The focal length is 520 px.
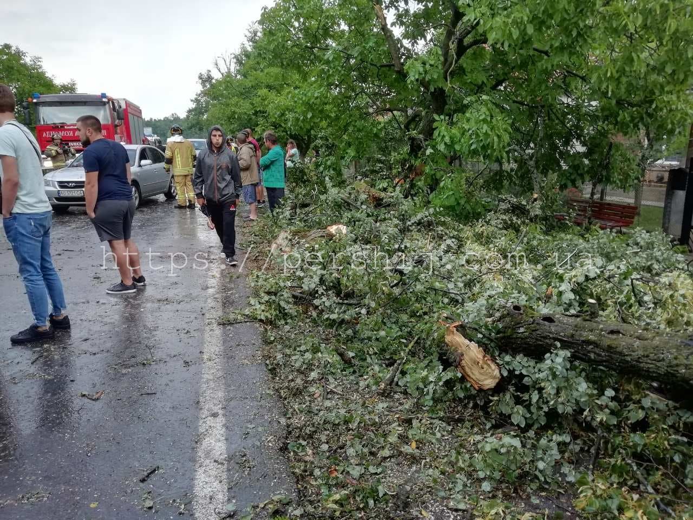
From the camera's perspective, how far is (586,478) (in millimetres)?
2742

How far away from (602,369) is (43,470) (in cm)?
342

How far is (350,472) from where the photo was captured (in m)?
2.96

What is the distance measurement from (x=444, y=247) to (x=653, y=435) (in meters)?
3.46

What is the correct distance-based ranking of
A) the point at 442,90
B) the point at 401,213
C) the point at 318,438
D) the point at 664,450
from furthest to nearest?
the point at 442,90 → the point at 401,213 → the point at 318,438 → the point at 664,450

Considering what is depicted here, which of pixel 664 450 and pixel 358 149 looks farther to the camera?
pixel 358 149

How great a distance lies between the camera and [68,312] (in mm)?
5602

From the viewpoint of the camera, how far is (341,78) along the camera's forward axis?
9633mm

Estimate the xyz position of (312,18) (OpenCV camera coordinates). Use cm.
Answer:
(-67, -471, 1005)

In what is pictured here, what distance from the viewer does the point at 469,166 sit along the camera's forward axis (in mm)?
10914

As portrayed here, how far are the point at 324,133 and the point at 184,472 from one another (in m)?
8.91

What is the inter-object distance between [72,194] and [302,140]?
53.0ft

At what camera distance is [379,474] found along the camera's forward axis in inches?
116

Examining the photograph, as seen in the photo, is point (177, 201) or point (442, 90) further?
point (177, 201)

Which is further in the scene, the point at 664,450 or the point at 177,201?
the point at 177,201

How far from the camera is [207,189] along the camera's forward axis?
721 centimetres

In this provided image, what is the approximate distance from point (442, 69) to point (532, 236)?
3271mm

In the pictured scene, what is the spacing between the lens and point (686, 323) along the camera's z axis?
3.27m

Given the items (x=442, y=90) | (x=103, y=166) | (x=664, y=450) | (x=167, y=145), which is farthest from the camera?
(x=167, y=145)

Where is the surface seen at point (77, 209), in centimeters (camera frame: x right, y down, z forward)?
(-704, -131, 1348)

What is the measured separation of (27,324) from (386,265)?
373cm

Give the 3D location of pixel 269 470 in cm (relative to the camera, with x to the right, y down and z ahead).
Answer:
(-44, 122, 299)

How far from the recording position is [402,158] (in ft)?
31.6
